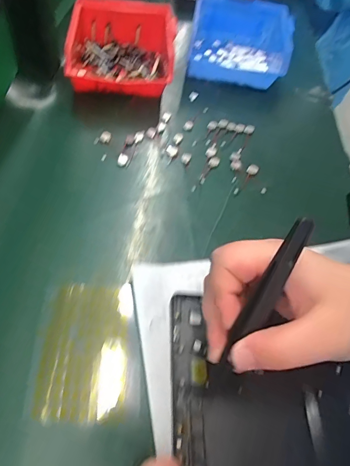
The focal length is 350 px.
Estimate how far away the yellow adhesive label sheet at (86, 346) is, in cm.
25.0
